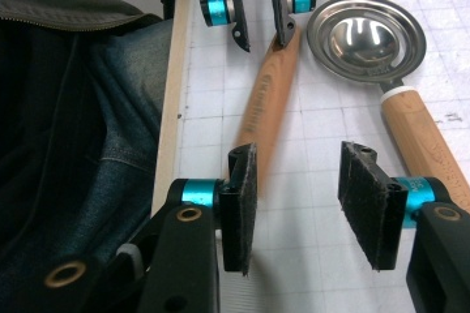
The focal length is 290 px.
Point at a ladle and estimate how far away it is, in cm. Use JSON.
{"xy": [364, 34], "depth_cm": 18.3}
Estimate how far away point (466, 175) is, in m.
0.150
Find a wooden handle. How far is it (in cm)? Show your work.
Location: (263, 115)
Edge pixels: (248, 102), (283, 111)
Span in the image = sqrt((283 - 248)**2 + (111 - 102)**2) = 36 px
True span ~ 2.0 cm
Depth = focal length * true span / span in the image = 290 * 2.0 / 36 = 16.1 cm
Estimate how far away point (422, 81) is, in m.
0.177
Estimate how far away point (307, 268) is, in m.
0.135
